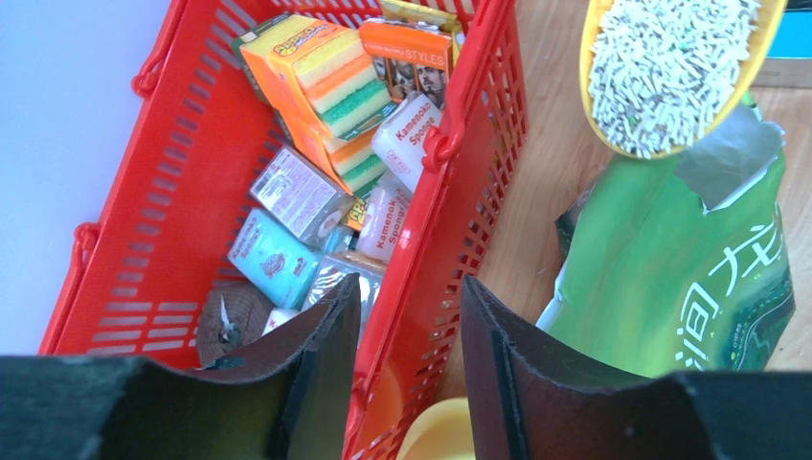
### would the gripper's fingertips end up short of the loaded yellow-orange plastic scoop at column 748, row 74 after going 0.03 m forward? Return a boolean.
True

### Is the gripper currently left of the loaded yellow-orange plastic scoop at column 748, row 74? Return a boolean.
True

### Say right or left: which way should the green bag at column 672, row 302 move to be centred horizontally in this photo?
Left.

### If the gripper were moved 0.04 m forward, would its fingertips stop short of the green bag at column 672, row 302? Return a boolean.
False

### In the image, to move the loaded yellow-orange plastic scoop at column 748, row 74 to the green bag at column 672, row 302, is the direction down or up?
Down.

